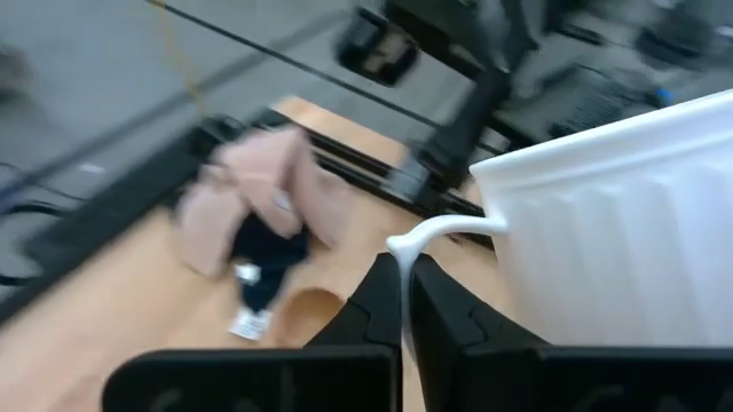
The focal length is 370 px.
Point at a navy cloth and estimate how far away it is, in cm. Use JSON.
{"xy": [273, 252], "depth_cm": 52.8}
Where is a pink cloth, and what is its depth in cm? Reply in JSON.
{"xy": [266, 179], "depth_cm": 48.3}
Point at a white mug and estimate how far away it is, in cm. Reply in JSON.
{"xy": [609, 199], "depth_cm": 11.0}
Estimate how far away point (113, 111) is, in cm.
188.7
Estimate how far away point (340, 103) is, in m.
2.35
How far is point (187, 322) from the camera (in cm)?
46.0
